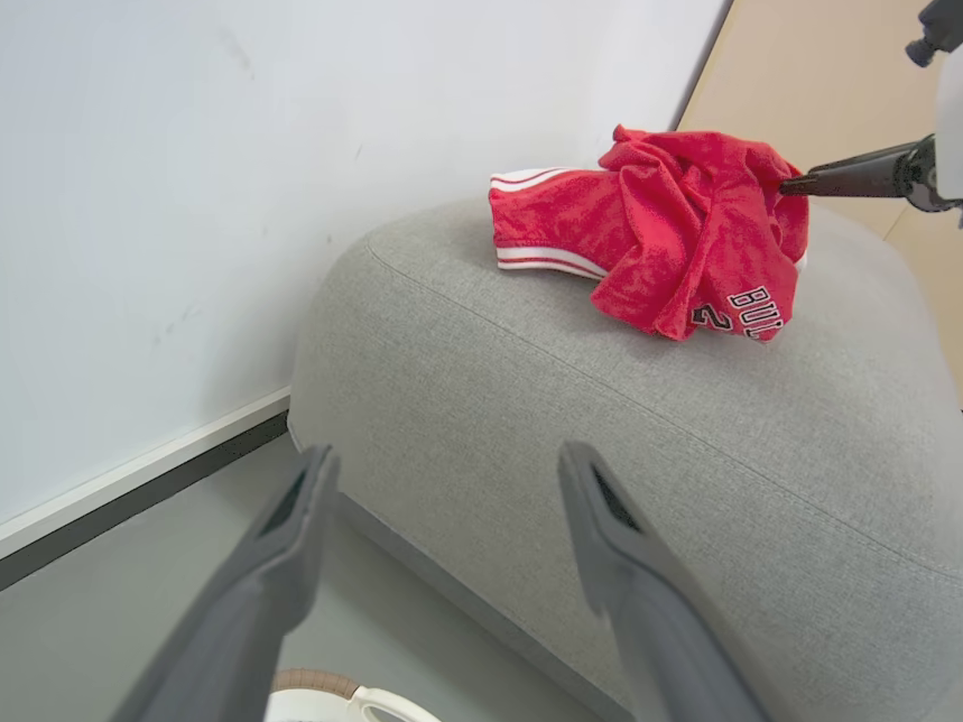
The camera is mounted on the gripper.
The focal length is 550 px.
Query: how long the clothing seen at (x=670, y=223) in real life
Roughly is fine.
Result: Roughly 234 millimeters.
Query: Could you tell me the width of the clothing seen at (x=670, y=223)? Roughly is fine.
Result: Roughly 144 millimeters.
